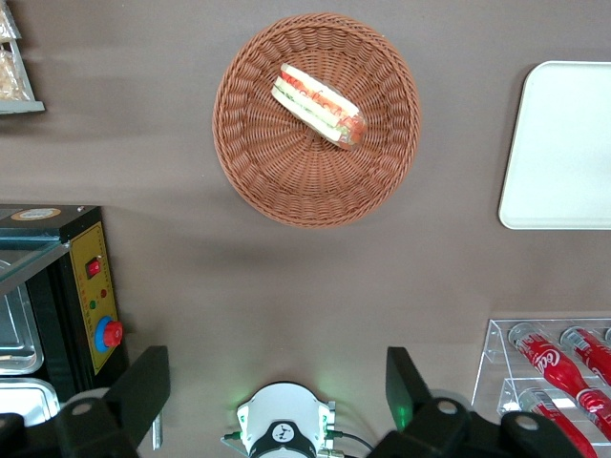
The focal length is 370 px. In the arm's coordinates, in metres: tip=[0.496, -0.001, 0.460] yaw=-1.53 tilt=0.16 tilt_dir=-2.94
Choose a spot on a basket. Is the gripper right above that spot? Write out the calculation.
Basket: pixel (286, 191)
Where the gripper would land: (291, 178)
Gap right in the picture ≈ -0.008 m
Gap up in the picture ≈ -0.021 m
Picture right, in the arm's axes = (cos(yaw), sin(yaw)) = (cos(-1.53), sin(-1.53)) = (0.041, -0.999)
Picture up, in the arm's axes = (-sin(yaw), cos(yaw)) = (0.999, 0.041)
Move = gap right × picture right + gap up × picture up = -0.008 × (0.041, -0.999) + (-0.021) × (0.999, 0.041) = (-0.021, 0.007) m
Target = tip + move = (0.496, -0.001) + (-0.021, 0.007) = (0.475, 0.006) m
Length of the move = √((-0.021)² + 0.007²) = 0.022 m
Lined up (within 0.02 m)? 0.022 ≥ 0.02, so no
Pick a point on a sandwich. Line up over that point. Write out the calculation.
Sandwich: pixel (318, 105)
Where the gripper would land: (291, 178)
Gap right in the picture ≈ 0.038 m
Gap up in the picture ≈ 0.109 m
Picture right, in the arm's axes = (cos(yaw), sin(yaw)) = (cos(-1.53), sin(-1.53)) = (0.041, -0.999)
Picture up, in the arm's axes = (-sin(yaw), cos(yaw)) = (0.999, 0.041)
Move = gap right × picture right + gap up × picture up = 0.038 × (0.041, -0.999) + 0.109 × (0.999, 0.041) = (0.110, -0.033) m
Target = tip + move = (0.496, -0.001) + (0.110, -0.033) = (0.606, -0.034) m
Length of the move = √(0.110² + (-0.033)²) = 0.115 m
Lined up before moving (within 0.02 m)? 0.115 ≥ 0.02, so no
